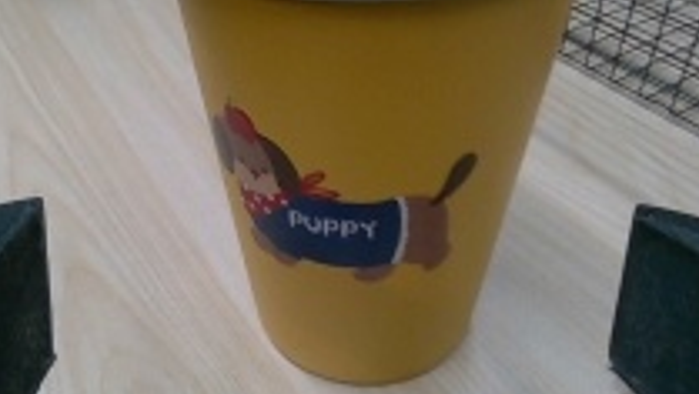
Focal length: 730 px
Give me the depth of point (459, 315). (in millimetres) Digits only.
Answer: 180
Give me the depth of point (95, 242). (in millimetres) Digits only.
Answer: 224
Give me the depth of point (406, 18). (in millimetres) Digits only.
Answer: 110
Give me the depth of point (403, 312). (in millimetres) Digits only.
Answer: 164
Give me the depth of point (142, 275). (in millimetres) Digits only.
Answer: 213
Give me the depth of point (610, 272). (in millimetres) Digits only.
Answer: 218
